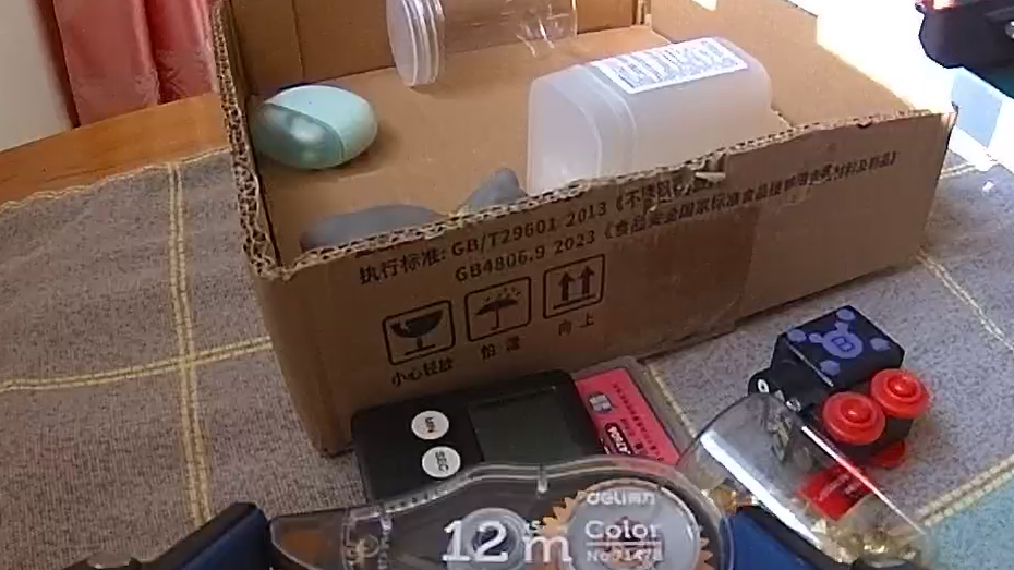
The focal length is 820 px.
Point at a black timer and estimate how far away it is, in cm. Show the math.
Location: (535, 420)
Endpoints: (357, 458), (587, 410)
Apparent span = sqrt((587 - 357)^2 + (458 - 410)^2) = 235 px
Physical span: about 7.0 cm
Distance = focal length * physical span / apparent span = 820 * 7.0 / 235 = 24.4 cm
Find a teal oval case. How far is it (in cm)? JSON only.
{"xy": [311, 124], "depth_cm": 34.0}
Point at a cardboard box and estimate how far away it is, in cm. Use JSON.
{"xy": [590, 273], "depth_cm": 24.3}
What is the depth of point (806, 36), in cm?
33.7
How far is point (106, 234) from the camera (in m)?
0.338
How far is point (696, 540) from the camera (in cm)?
13.9
